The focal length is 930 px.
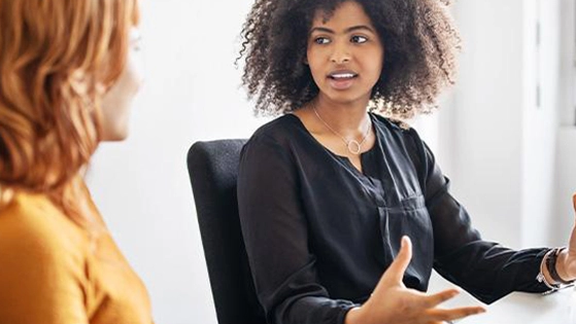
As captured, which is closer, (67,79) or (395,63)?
(67,79)

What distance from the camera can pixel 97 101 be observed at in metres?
1.05

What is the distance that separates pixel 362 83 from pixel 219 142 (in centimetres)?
31

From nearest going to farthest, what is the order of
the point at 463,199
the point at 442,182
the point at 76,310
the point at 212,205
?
the point at 76,310
the point at 212,205
the point at 442,182
the point at 463,199

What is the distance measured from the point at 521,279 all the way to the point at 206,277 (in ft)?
2.79

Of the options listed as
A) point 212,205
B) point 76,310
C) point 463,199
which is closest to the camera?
point 76,310

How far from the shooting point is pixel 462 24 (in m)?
3.40

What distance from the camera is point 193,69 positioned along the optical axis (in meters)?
2.15

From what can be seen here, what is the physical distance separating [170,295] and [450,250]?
668mm

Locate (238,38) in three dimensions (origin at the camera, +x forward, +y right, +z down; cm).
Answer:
(227, -12, -30)

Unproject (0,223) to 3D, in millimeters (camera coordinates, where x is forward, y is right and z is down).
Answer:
(915, -283, 61)

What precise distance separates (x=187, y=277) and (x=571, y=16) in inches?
82.2

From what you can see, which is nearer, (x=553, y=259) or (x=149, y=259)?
(x=553, y=259)

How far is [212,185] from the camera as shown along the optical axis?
5.29 feet

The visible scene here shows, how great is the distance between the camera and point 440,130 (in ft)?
11.1

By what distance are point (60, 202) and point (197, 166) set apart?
0.60 metres

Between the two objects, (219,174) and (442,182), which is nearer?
(219,174)

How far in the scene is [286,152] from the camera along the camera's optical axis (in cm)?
167

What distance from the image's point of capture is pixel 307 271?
1.55m

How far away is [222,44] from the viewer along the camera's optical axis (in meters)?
2.26

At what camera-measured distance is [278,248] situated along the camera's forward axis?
61.2 inches

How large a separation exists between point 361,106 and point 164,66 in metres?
0.49

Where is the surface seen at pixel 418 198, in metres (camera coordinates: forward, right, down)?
(1.82, 0.26, 0.07)
